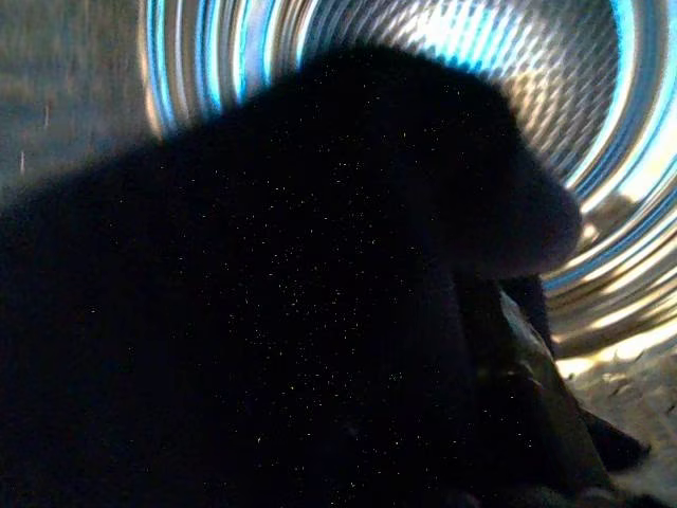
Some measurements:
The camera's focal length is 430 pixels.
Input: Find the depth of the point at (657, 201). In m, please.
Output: 0.390 m
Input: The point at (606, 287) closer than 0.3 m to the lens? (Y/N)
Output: N
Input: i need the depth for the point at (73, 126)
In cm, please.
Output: 36.9 cm
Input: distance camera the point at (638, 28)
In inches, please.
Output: 14.6 in
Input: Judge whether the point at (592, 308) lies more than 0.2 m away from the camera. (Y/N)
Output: Y
